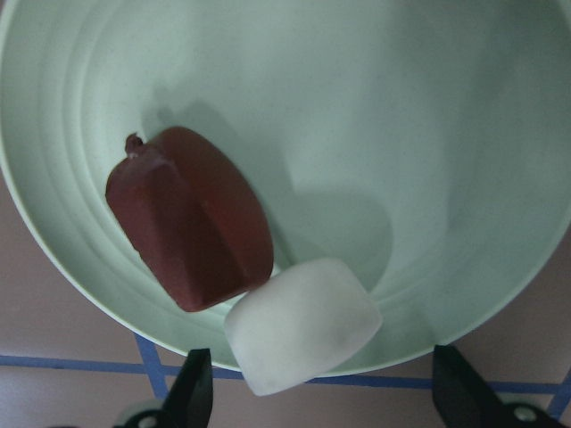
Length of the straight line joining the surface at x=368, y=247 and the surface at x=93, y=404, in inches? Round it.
about 9 in
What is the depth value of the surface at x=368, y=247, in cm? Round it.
about 18 cm
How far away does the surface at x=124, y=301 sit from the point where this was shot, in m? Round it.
about 0.19 m
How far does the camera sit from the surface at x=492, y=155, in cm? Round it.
about 15 cm
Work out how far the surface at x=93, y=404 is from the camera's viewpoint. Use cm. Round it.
about 28 cm
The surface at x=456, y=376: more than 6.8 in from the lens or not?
nope
